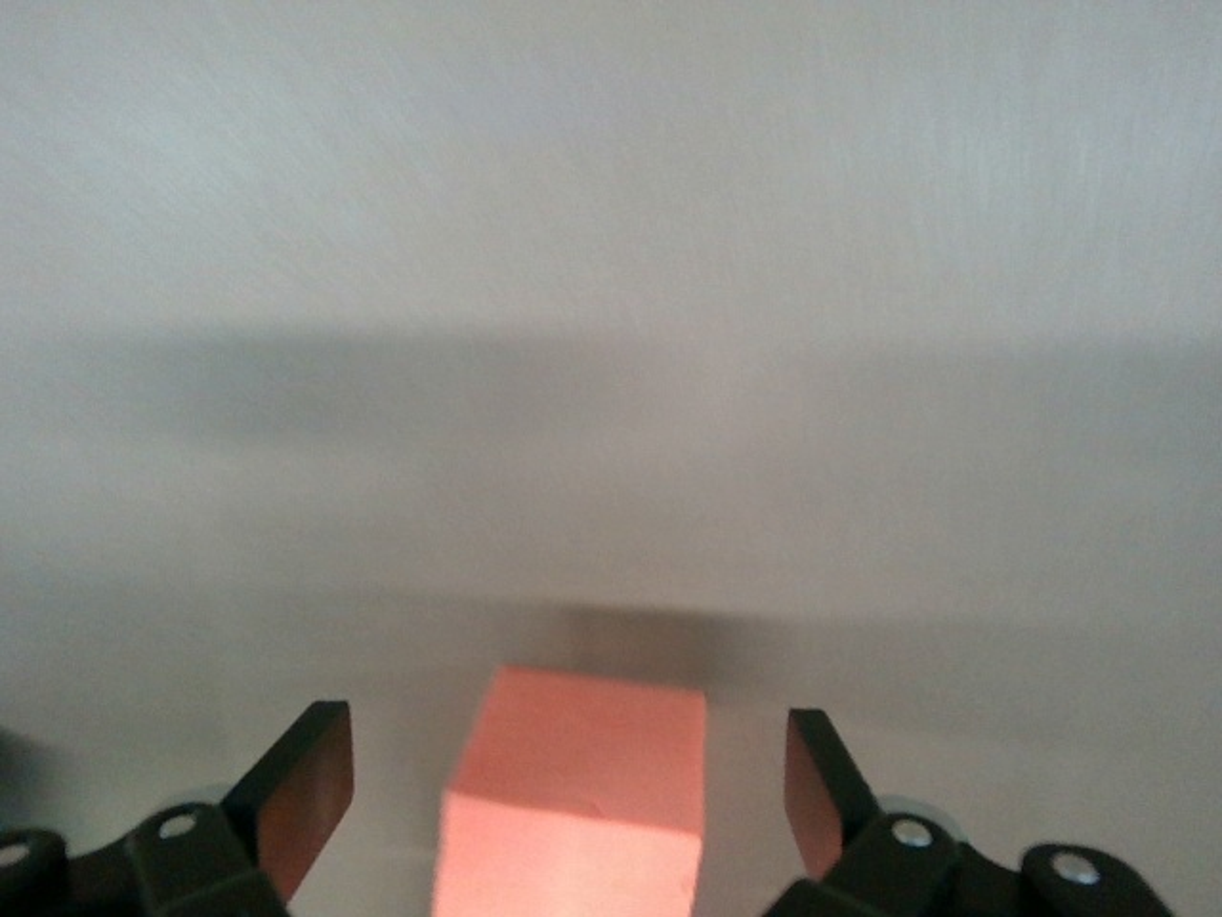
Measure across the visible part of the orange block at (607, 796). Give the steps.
Actual size: about 6.1 cm
Opposite edges: (448, 790), (703, 800)
Size in the image = sqrt((703 - 448)^2 + (800 - 790)^2) = 255 px
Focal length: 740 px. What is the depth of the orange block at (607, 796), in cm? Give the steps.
Distance from the camera = focal length * actual size / size in the image = 740 * 6.1 / 255 = 17.7 cm
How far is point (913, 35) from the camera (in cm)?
16.7
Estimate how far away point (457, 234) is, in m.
0.191
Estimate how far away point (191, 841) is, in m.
0.100
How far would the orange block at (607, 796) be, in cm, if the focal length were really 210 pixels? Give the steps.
Distance from the camera = focal length * actual size / size in the image = 210 * 6.1 / 255 = 5.0 cm
